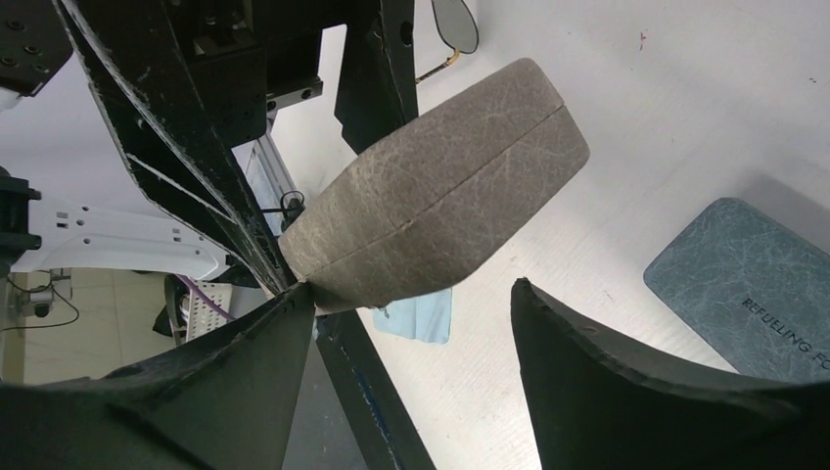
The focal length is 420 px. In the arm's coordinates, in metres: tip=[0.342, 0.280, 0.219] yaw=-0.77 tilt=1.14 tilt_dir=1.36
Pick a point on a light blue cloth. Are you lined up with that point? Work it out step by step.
Light blue cloth: at (413, 318)
Where the gripper would land if lowered vertically: (403, 283)
Error right in the image ≈ -0.230 m, after correcting for the viewing angle (in raw pixels, the point is right of the landing spot)
Error up in the image ≈ -0.074 m
Image right, in the arm's axes = (cos(yaw), sin(yaw)) = (cos(-0.77), sin(-0.77)) = (0.718, -0.696)
Image up, in the arm's axes = (-sin(yaw), cos(yaw)) = (0.696, 0.718)
Move = error right * image right + error up * image up = -0.230 * (0.718, -0.696) + (-0.074) * (0.696, 0.718) = (-0.217, 0.107) m
New position = tip + move = (0.342, 0.280) + (-0.217, 0.107) = (0.125, 0.387) m
Length of the move = sqrt((-0.217)^2 + 0.107^2) = 0.242 m
Lined up (within 0.02 m)? 0.242 >= 0.02, so no
